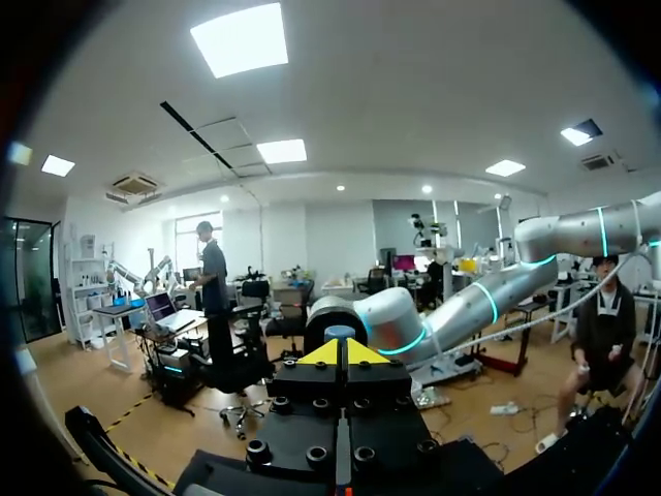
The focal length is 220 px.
### Which has the lower depth value, the spot at (279, 74) or the spot at (303, 152)?
The spot at (279, 74).

### What's the camera depth reading for the spot at (162, 349)?
1.63 meters.

### Looking at this photo, is the spot at (459, 211) farther from the camera than the spot at (238, 91)?
Yes.

